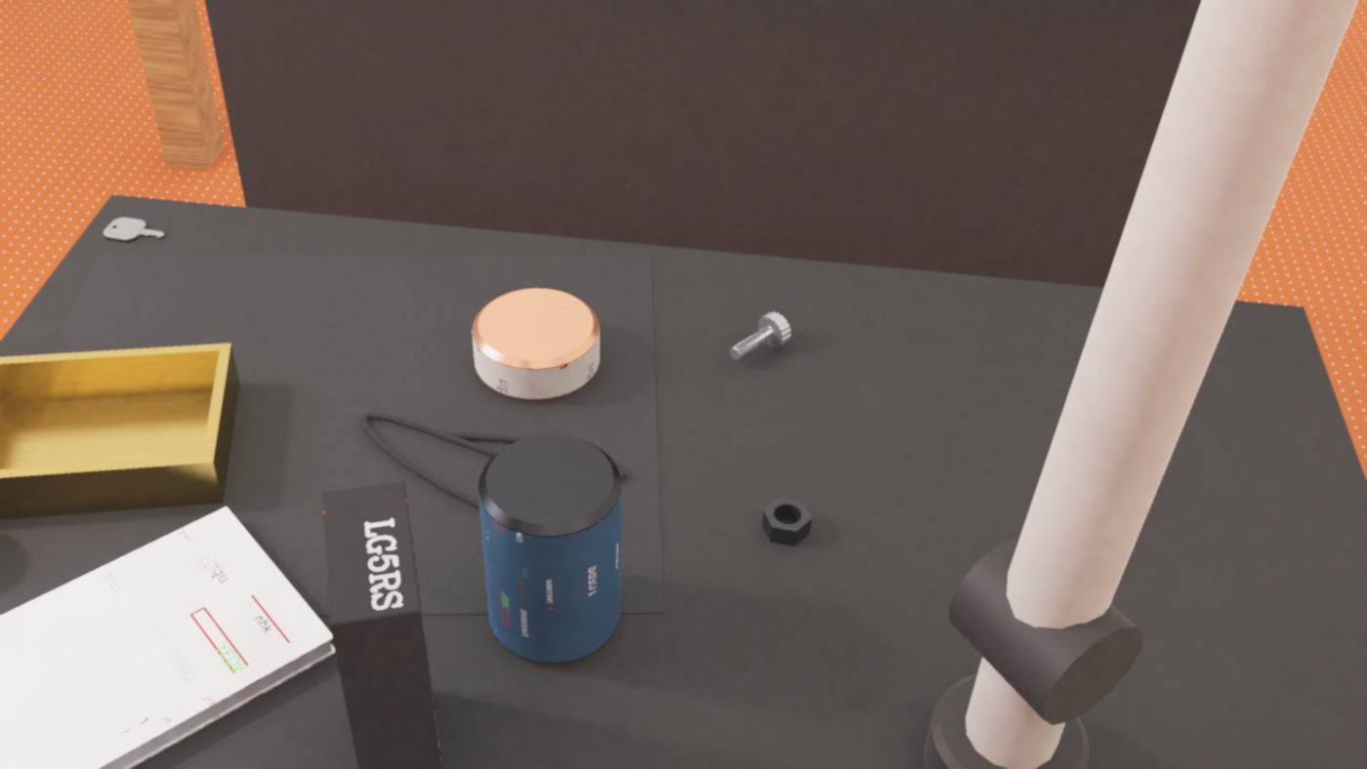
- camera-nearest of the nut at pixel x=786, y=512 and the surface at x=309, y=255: nut at pixel x=786, y=512
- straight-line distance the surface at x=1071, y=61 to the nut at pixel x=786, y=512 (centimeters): 56.9
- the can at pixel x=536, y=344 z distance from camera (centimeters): 93.2
